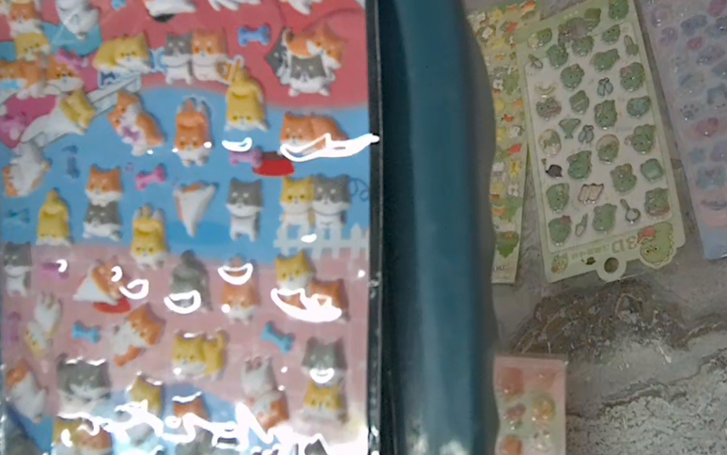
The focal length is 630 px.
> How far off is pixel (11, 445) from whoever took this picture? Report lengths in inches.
6.6 in.
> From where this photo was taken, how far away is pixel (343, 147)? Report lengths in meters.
0.130 m.
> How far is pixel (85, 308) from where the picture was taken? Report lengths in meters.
0.156 m.
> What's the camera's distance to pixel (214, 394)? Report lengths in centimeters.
14.5 cm.
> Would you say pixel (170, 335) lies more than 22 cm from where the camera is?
No.
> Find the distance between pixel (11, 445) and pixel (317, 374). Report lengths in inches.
3.2 in.
